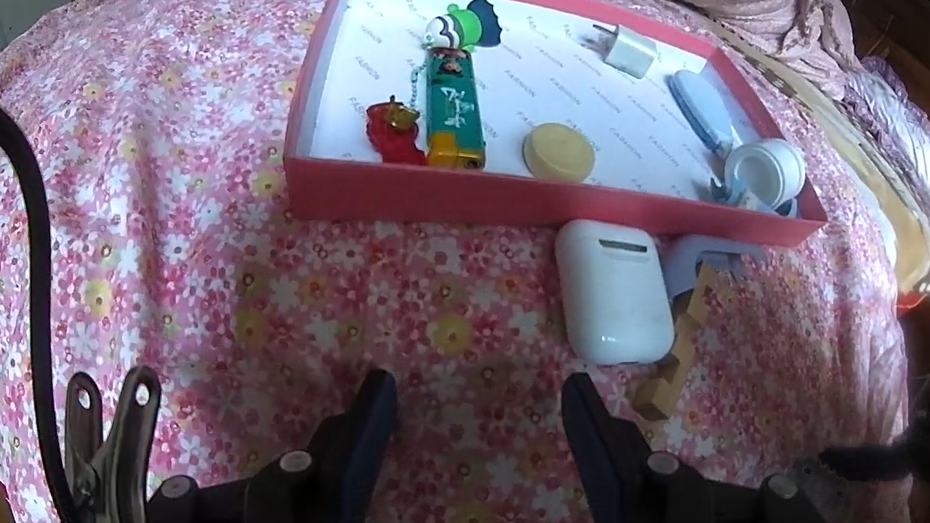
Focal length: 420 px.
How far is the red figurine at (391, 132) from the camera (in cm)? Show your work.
Real size ≈ 2.0 cm
Edge pixels: (367, 136), (418, 128)
Size in pixels = √((418 − 367)² + (136 − 128)²) = 52 px
Depth = focal length × real size ÷ size in pixels = 420 × 2.0 ÷ 52 = 16.2 cm
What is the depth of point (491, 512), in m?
0.11
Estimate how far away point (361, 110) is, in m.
0.17
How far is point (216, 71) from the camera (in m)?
0.17
